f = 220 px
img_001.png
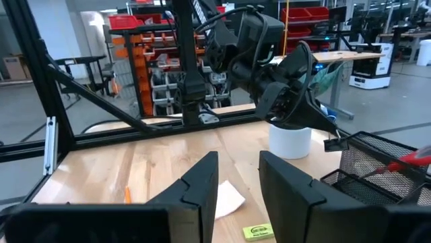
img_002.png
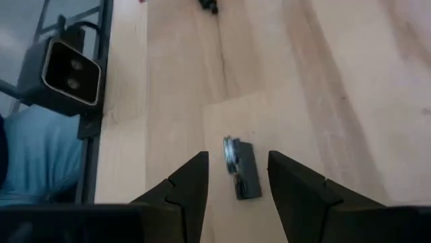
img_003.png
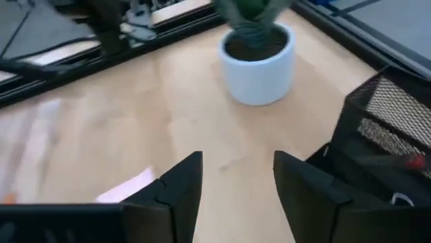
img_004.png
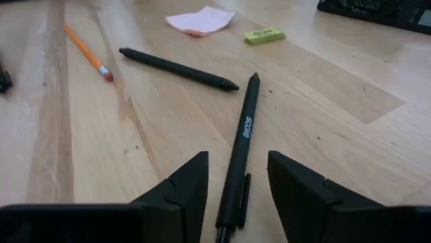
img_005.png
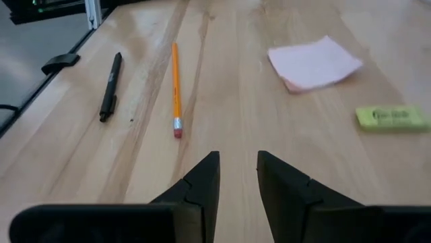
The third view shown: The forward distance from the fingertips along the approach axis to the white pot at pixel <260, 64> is 0.161 meters.
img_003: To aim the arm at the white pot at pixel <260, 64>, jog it 0.040 meters to the right and 0.031 meters up.
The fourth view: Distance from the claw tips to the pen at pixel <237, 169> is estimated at 0.016 meters.
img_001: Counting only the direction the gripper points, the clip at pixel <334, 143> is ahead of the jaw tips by 0.235 meters.
